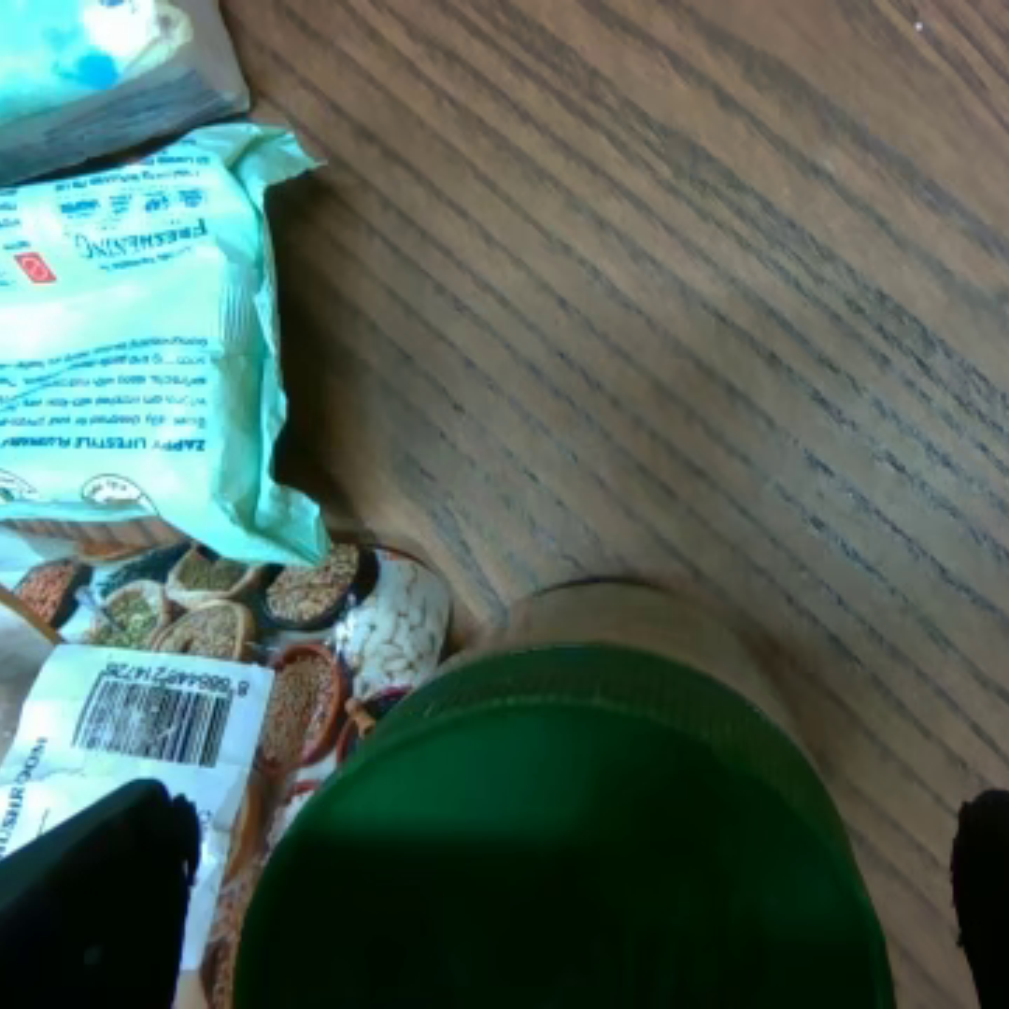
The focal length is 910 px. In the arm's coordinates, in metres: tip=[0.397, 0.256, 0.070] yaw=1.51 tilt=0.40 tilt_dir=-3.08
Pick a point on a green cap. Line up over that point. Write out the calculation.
Green cap: at (564, 845)
Spot straight below the gripper: (590, 834)
Gap right in the image ~ -0.002 m
Gap up in the image ~ 0.002 m
Image right, in the arm's axes = (cos(yaw), sin(yaw)) = (cos(1.51), sin(1.51)) = (0.061, 0.998)
Image up, in the arm's axes = (-sin(yaw), cos(yaw)) = (-0.998, 0.061)
Move = gap right * image right + gap up * image up = -0.002 * (0.061, 0.998) + 0.002 * (-0.998, 0.061) = (-0.002, -0.002) m
Goal = tip + move = (0.397, 0.256) + (-0.002, -0.002) = (0.395, 0.254) m
Length of the move = sqrt((-0.002)**2 + (-0.002)**2) = 0.003 m
Lined up before the move (within 0.02 m)? 0.003 < 0.02, so yes
